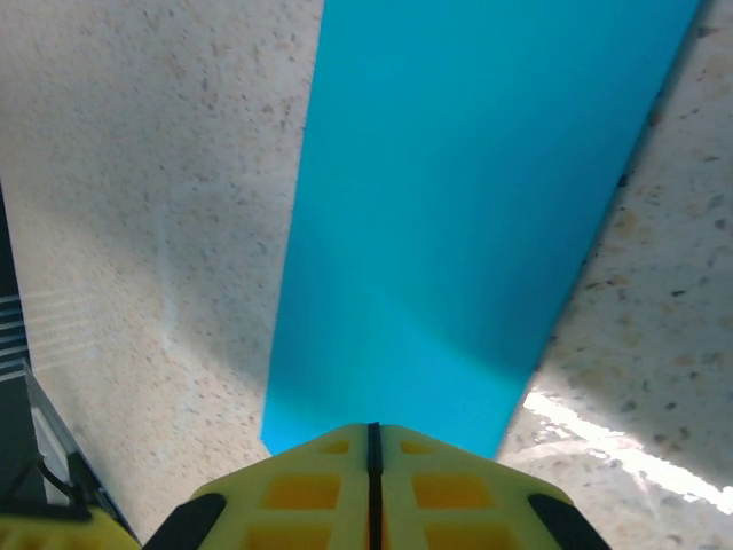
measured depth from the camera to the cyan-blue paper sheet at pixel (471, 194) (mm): 110
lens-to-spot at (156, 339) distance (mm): 267
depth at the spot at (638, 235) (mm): 87
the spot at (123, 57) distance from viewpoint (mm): 230
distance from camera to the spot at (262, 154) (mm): 163
